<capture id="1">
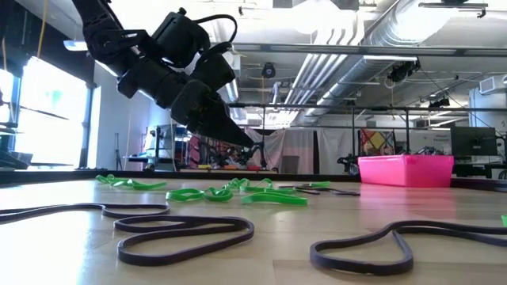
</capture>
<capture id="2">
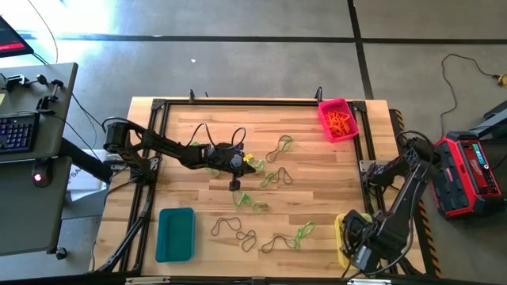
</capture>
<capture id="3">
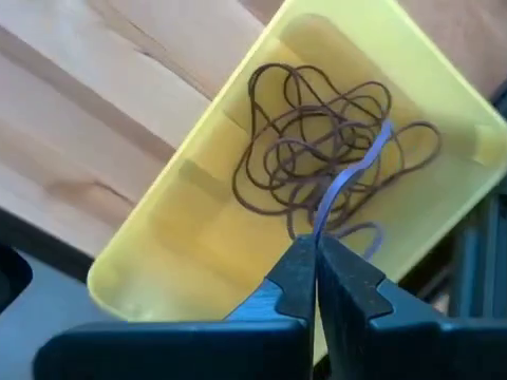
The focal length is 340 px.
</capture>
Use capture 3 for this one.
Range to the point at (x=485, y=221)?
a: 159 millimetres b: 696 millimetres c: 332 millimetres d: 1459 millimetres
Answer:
a
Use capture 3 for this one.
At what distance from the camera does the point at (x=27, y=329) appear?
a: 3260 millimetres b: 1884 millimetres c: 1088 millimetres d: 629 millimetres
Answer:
c
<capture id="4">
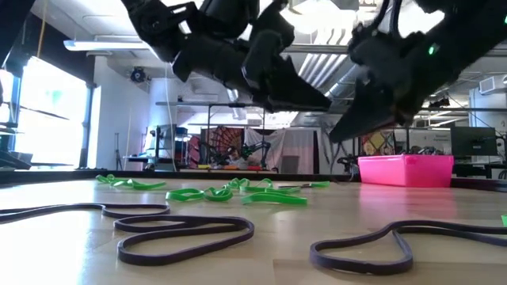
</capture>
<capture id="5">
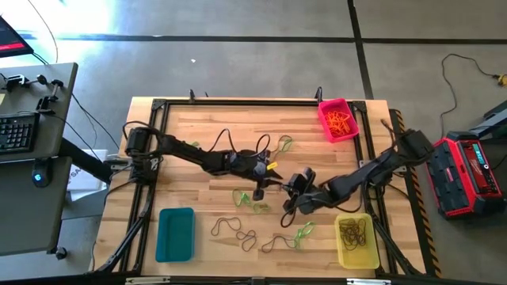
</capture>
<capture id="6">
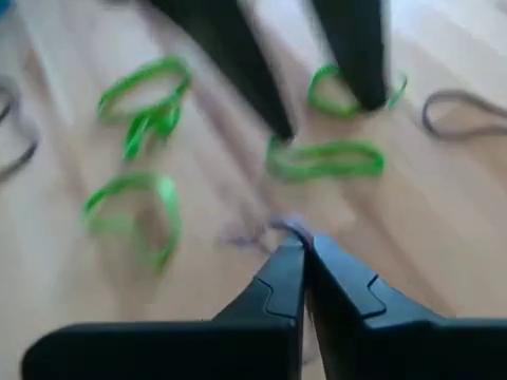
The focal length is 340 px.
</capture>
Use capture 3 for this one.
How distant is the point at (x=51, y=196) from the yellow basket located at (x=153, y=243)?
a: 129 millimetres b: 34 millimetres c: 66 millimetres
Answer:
c
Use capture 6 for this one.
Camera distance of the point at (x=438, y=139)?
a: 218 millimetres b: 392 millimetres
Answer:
a
